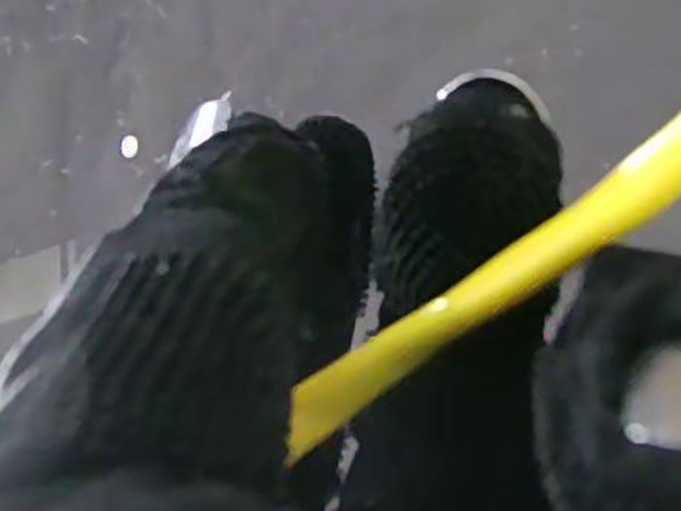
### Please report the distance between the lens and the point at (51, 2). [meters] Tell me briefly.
Roughly 0.773 m from the viewpoint.

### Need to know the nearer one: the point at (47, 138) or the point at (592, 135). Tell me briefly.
Closer: the point at (592, 135)

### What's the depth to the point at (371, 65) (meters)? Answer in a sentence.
It's 0.591 m away.

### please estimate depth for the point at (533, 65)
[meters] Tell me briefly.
0.528 m or so.

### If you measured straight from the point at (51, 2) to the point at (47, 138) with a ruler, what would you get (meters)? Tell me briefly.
0.131 m or so.

